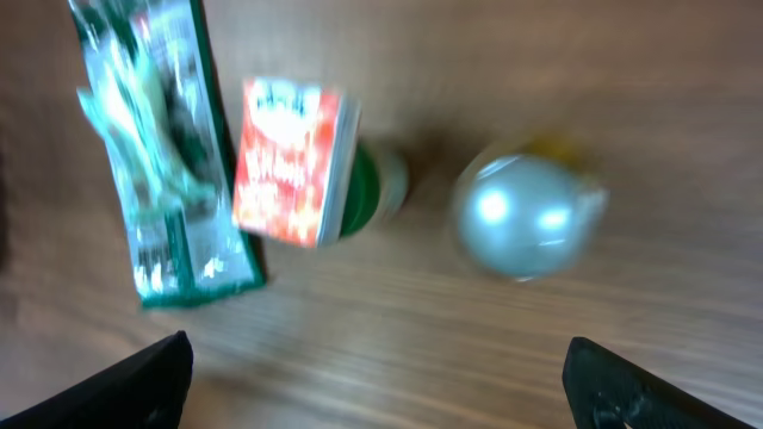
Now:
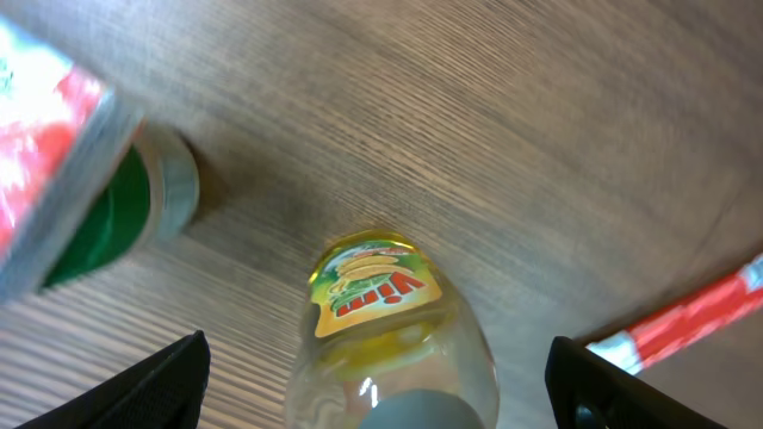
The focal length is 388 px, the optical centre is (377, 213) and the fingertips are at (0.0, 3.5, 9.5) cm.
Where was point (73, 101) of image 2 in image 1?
[328, 107]
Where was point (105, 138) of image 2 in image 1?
[347, 125]
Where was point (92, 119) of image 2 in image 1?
[338, 114]
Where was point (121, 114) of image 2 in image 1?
[350, 107]
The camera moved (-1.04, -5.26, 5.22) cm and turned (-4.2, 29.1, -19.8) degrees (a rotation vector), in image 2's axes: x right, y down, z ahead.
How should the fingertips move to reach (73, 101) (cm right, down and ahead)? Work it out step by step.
Match in image 1: (328, 107)
Lens distortion: small
Without the rotation = (328, 107) rotated by (4.2, -29.1, 19.8) degrees = (152, -1)
Shift in y = -1 - 101 = -102 px
Pixels from centre = -1 - 213 = -214 px
Depth = (focal length * move down - pixels from centre * move ahead) / shift = (388 * (-5.26) - (-214) * 5.22) / (-102) = (-2040.88 - (-1117.08)) / (-102) = -923.8 / (-102) = 9.1 cm
Right of the camera = (x - centre x) * depth / focal length = (73 - 377) * 9.1 / 388 = -7.1 cm
Down from the camera = (y - centre y) * depth / focal length = (101 - 213) * 9.1 / 388 = -2.6 cm
Offset = (right, down, depth) - fingertips = (-7.1, -2.6, 9.1) - (0.0, 3.5, 9.5) = (-7.1, -6.1, -0.4) cm
Would closing now pinch that exact spot? no
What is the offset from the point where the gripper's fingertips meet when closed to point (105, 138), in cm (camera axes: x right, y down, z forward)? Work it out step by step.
Match in image 1: (347, 125)
Lens distortion: small
Without the rotation = (347, 125) rotated by (4.2, -29.1, 19.8) degrees = (169, 32)
Shift in y = 32 - 138 = -106 px
Pixels from centre = 32 - 213 = -181 px
Depth = (focal length * move down - pixels from centre * move ahead) / shift = (388 * (-5.26) - (-181) * 5.22) / (-106) = (-2040.88 - (-944.82)) / (-106) = -1096.06 / (-106) = 10.3 cm
Right of the camera = (x - centre x) * depth / focal length = (105 - 377) * 10.3 / 388 = -7.2 cm
Down from the camera = (y - centre y) * depth / focal length = (138 - 213) * 10.3 / 388 = -2.0 cm
Offset = (right, down, depth) - fingertips = (-7.2, -2.0, 10.3) - (0.0, 3.5, 9.5) = (-7.2, -5.5, 0.8) cm
Would closing now pinch that exact spot? no
